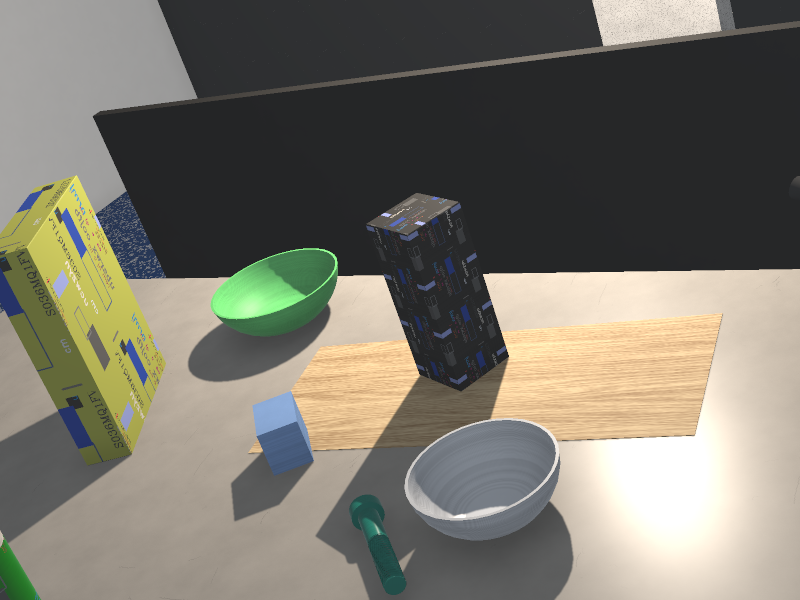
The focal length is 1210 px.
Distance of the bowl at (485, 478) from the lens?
1.11 m.

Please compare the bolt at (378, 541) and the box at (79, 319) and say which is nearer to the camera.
The bolt.

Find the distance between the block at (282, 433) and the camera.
1.22 m.

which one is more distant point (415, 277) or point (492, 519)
Point (415, 277).

